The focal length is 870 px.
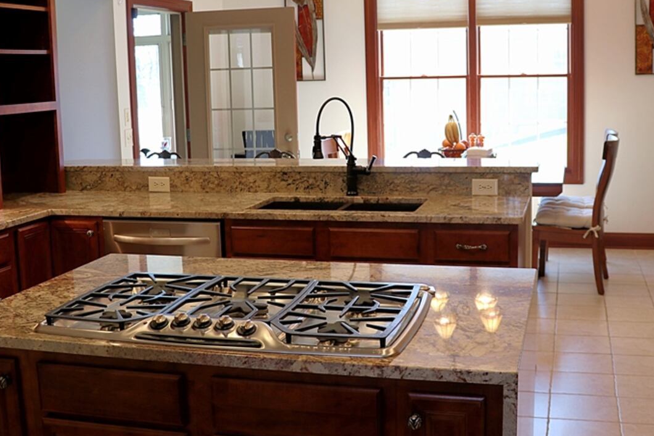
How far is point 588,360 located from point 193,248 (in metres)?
2.09

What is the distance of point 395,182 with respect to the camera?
431 cm

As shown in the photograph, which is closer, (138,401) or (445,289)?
(138,401)

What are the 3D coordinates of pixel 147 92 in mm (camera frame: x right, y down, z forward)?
(-1588, -1112, 7635)

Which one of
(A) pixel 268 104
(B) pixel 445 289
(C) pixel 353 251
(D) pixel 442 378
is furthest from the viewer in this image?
(A) pixel 268 104

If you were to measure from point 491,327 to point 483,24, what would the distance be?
5.59 meters

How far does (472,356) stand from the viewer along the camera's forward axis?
1882 mm

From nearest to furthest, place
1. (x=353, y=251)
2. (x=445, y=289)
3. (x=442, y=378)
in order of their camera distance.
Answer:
(x=442, y=378)
(x=445, y=289)
(x=353, y=251)

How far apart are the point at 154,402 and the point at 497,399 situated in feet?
2.62

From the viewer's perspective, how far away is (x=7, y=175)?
479 cm

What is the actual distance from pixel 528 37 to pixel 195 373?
19.6ft

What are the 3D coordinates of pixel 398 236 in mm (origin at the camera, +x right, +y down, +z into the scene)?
(312, 82, 3788)

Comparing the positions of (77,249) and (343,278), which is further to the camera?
(77,249)

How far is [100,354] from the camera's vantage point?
2.02 metres

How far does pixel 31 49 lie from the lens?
14.9ft

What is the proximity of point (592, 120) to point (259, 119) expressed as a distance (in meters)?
2.77

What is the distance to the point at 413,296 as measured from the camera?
7.35 ft

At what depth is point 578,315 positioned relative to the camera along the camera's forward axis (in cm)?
529

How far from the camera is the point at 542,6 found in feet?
23.5

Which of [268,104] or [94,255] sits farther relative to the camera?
[268,104]

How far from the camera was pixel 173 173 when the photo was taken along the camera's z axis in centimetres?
467

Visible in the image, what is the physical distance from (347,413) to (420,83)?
19.4 feet

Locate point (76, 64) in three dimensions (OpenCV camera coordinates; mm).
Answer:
(-1780, -1091, 6113)
